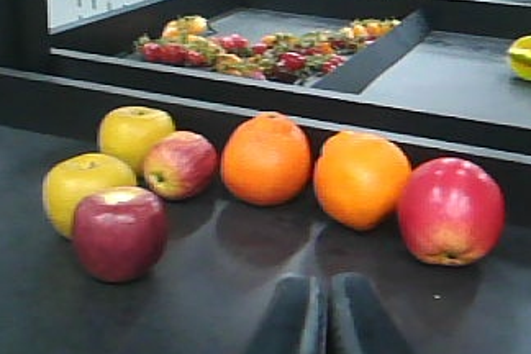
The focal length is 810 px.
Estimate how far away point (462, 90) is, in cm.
126.0
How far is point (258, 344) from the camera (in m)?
0.094
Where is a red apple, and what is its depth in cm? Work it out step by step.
Location: (449, 207)
Edge pixels: (397, 211), (503, 211)
Apparent size = 503 − 397 = 106 px
Actual size ≈ 9.4 cm
Depth = focal length × actual size / apparent size = 810 × 9.4 / 106 = 71.8 cm
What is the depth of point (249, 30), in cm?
157.2
